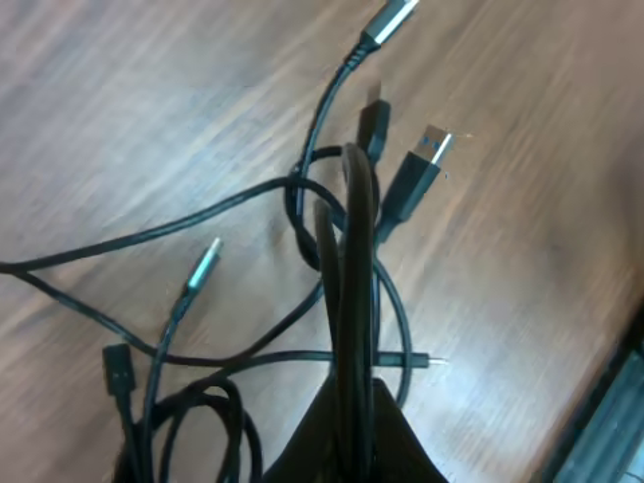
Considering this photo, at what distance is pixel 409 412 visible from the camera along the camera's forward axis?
1.040 ft

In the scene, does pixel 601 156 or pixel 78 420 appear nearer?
pixel 78 420

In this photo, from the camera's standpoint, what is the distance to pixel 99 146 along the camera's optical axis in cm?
27.5

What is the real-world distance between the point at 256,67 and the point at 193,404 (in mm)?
223

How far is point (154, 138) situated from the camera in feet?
0.93

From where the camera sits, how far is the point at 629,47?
1.227 feet

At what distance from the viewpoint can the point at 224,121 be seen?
0.29 meters

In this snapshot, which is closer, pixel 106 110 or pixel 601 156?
pixel 106 110

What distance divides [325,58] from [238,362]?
0.22m

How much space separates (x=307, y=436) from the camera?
6.6cm

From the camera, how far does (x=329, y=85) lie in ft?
1.01

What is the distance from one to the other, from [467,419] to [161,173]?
28.2 centimetres

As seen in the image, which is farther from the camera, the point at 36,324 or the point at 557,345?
the point at 557,345

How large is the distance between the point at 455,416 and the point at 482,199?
170 mm

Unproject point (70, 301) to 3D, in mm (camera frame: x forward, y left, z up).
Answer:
(269, 147, -35)

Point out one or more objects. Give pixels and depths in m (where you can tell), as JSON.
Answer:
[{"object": "metal rail", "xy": [640, 389], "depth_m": 0.343}, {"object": "USB plug", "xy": [416, 169]}]

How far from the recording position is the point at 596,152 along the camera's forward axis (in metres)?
0.36

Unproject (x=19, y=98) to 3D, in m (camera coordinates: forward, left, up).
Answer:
(0.266, 0.173, 0.082)
